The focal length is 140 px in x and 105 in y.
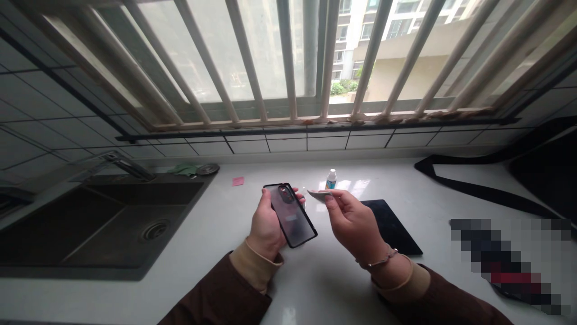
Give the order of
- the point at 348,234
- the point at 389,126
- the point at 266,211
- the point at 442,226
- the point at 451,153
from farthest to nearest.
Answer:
1. the point at 451,153
2. the point at 389,126
3. the point at 442,226
4. the point at 266,211
5. the point at 348,234

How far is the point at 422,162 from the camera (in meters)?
0.524

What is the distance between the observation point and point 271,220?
25.9 centimetres

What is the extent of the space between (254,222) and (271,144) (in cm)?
38.0

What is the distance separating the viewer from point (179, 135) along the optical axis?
53.0 centimetres

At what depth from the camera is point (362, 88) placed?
16.00 inches

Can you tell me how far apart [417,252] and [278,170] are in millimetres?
504

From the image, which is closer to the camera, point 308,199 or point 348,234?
point 348,234

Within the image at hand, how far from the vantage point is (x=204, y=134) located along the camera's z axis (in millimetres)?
523

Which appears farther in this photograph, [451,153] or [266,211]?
[451,153]

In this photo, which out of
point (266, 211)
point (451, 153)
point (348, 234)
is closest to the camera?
point (348, 234)

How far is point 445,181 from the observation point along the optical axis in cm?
47.0

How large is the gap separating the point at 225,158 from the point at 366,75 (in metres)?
0.598

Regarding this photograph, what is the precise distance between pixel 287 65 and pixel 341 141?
1.122 feet

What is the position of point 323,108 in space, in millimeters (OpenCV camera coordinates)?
(97, -233, 461)

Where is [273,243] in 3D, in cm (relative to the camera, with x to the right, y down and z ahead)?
(-3.4, 18.9, 25.5)

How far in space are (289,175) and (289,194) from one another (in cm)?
27.5

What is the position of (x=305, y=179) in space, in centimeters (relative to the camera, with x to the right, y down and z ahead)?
(5.5, 9.4, 61.7)

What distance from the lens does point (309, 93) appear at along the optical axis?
53.3 centimetres

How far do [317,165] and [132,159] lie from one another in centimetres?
77.8

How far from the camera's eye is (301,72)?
0.496m

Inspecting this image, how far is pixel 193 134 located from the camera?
524 mm
